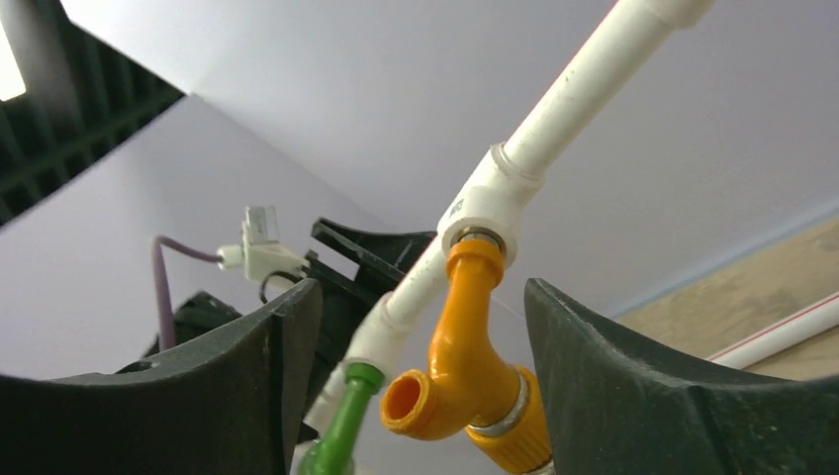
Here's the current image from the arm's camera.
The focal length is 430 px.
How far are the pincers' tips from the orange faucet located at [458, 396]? about 1.5 in
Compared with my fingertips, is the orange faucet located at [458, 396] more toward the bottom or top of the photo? bottom
